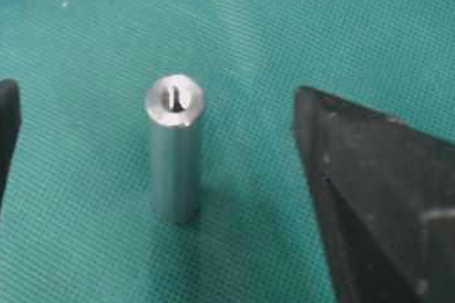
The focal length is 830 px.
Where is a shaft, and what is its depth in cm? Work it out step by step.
Position in the image: (174, 153)
Endpoints: (149, 149), (200, 149)
Size in pixels = 200 - 149 = 51 px
Physical size ≈ 1.1 cm
Depth = focal length × physical size / size in pixels = 830 × 1.1 / 51 = 17.9 cm
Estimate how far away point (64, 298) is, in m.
0.19
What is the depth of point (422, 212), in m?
0.10
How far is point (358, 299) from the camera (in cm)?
12.9
